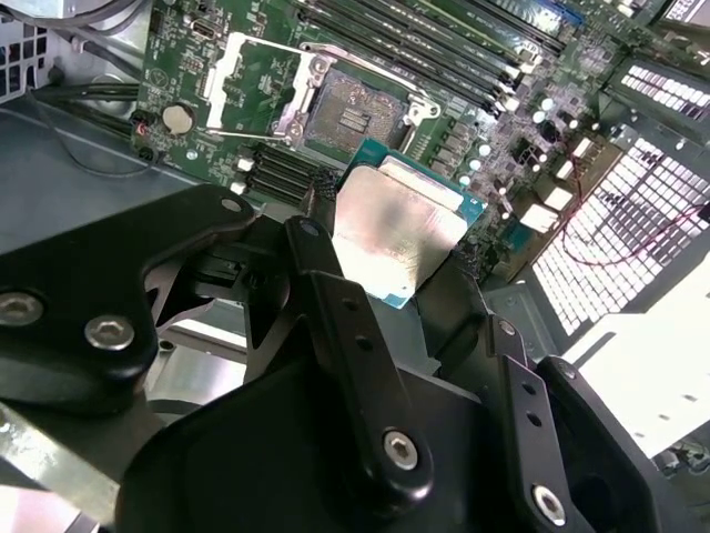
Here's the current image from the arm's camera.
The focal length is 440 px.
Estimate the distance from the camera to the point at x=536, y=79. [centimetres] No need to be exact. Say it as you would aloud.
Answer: Twenty-nine centimetres.
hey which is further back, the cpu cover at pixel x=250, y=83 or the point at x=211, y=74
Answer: The cpu cover at pixel x=250, y=83.
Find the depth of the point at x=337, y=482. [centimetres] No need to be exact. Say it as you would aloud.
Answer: Six centimetres.
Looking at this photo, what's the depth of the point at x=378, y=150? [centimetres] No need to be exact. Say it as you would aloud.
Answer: Fourteen centimetres.
